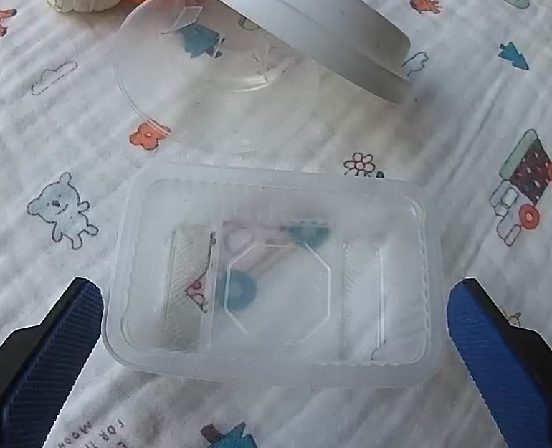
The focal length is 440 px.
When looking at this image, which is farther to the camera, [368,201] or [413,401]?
[368,201]

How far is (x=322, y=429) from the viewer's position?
0.416ft

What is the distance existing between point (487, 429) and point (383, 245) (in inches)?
3.10

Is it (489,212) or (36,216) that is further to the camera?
(489,212)

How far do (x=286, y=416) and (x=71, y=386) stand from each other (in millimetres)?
65

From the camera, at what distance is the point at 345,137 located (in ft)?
0.54

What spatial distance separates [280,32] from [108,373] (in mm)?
111

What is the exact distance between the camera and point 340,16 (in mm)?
103

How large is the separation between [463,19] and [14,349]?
0.23m

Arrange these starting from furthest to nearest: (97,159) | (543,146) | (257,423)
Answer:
(543,146) > (97,159) > (257,423)

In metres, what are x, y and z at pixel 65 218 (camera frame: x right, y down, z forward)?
(-0.072, 0.000, 0.139)

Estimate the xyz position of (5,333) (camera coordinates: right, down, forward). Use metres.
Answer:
(-0.088, 0.039, 0.123)

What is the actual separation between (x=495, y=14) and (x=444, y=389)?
0.19m

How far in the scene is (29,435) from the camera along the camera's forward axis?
70 millimetres

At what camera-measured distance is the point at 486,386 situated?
0.294ft

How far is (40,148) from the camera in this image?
14.5cm

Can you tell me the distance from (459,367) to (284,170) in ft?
0.31

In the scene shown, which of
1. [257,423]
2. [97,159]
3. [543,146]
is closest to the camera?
[257,423]

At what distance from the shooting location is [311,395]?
0.13m

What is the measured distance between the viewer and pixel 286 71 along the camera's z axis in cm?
17.1

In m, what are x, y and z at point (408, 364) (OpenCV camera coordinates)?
(0.043, 0.047, 0.135)

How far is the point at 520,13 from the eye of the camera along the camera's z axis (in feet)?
0.67
